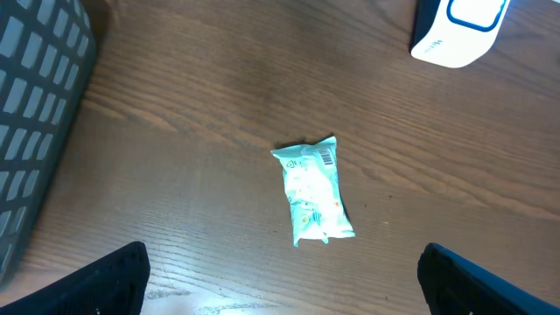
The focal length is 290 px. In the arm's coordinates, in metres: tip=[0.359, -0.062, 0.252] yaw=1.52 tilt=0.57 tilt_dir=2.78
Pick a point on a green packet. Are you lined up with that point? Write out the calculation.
Green packet: at (308, 161)
Spot straight below the gripper: (239, 202)
Error right in the image ≈ 0.078 m
Error up in the image ≈ 0.050 m
Image right, in the arm's axes = (cos(yaw), sin(yaw)) = (cos(1.52), sin(1.52)) = (0.051, 0.999)
Image up, in the arm's axes = (-sin(yaw), cos(yaw)) = (-0.999, 0.051)
Move = error right * image right + error up * image up = 0.078 * (0.051, 0.999) + 0.050 * (-0.999, 0.051) = (-0.046, 0.080) m
Goal = tip + move = (0.359, -0.062) + (-0.046, 0.080) = (0.313, 0.018) m
Length of the move = sqrt((-0.046)^2 + 0.080^2) = 0.092 m
Lined up (within 0.02 m)? 0.092 >= 0.02, so no
